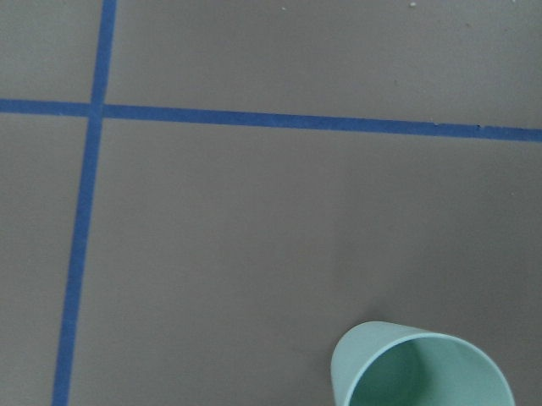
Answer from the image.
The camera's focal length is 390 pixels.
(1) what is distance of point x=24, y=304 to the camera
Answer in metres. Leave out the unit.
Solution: 0.251
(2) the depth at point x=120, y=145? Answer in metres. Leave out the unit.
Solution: 0.265
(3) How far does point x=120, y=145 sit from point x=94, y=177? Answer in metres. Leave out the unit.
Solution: 0.027
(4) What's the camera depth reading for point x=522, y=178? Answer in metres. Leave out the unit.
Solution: 0.272
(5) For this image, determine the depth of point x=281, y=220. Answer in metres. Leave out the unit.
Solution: 0.263
